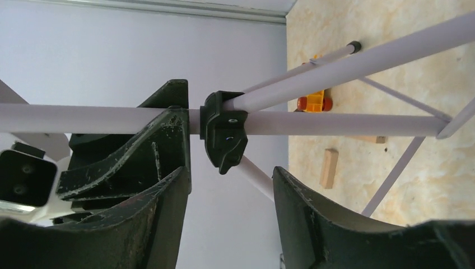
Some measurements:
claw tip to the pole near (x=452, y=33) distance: 128 millimetres.
